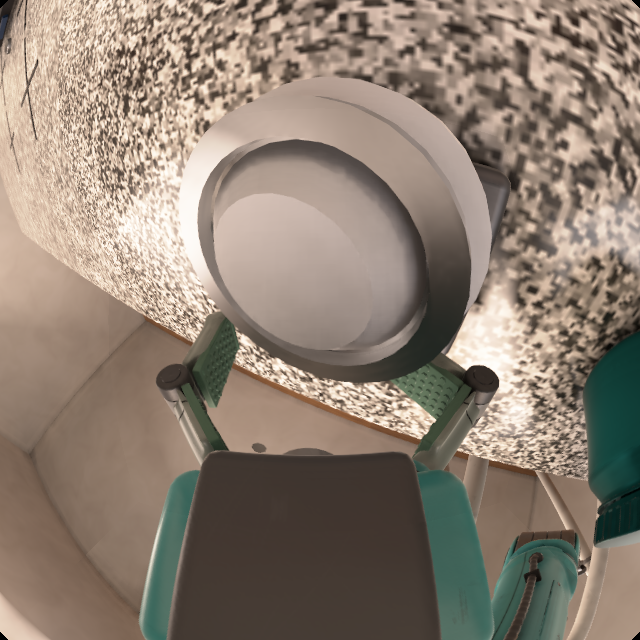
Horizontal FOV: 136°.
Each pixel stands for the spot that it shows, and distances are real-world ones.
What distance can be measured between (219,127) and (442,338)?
5.0 centimetres

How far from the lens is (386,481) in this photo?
0.03 metres

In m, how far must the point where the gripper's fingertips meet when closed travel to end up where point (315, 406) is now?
2.48

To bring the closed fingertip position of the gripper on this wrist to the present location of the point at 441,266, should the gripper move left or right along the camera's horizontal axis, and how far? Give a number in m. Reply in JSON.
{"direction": "right", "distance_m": 0.017}

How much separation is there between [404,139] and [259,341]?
0.187 ft

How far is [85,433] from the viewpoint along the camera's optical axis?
6.777 feet

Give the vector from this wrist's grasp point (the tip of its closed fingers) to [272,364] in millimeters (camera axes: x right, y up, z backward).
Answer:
(-42, -34, -100)

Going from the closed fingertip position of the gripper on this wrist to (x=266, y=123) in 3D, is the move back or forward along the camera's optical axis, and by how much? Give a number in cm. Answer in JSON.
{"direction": "back", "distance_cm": 10.6}

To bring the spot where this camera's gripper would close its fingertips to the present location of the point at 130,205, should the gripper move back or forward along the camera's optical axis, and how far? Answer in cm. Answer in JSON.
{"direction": "forward", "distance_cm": 4.5}

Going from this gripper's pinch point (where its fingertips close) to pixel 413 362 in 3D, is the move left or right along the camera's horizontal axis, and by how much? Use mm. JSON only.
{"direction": "right", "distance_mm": 18}

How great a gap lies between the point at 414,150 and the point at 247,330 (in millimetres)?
56

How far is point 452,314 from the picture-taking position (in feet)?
0.12

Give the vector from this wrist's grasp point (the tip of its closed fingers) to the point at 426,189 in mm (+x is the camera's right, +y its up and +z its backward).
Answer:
(13, 21, 108)

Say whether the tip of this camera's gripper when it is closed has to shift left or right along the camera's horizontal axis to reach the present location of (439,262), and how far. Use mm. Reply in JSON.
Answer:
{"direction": "right", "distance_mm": 16}

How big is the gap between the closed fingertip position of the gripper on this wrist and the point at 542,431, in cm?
17.9

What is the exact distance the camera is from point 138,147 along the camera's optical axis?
0.437ft

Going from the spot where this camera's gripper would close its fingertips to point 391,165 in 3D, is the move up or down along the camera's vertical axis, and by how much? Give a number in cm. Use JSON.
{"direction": "up", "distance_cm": 2.4}

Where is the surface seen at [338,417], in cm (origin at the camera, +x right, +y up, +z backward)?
(17.2, -90.8, -239.4)

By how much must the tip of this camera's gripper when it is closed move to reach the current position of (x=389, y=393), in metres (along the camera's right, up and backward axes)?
(0.050, -0.048, -0.049)

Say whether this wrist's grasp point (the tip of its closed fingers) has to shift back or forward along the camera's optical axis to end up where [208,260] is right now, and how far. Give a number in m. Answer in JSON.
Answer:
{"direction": "back", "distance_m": 0.078}
